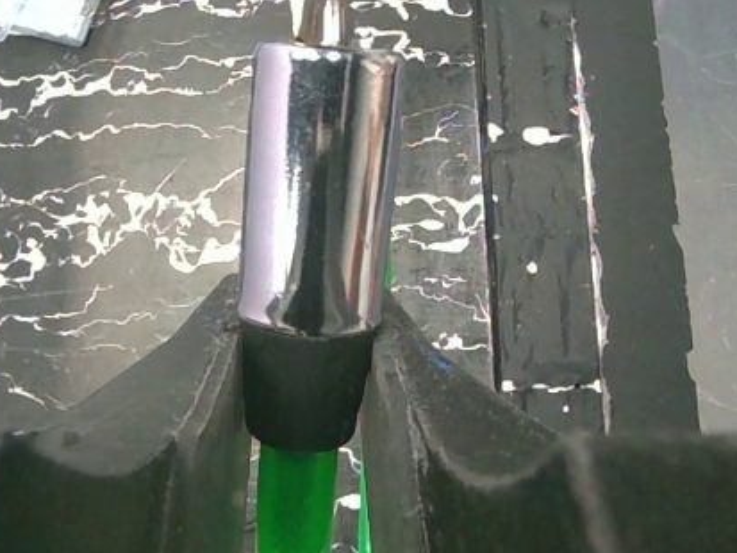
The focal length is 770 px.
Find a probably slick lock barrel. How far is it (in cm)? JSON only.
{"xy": [323, 120], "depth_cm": 10.2}
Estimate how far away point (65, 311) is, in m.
0.537
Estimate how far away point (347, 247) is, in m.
0.105
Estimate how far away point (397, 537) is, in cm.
8.2
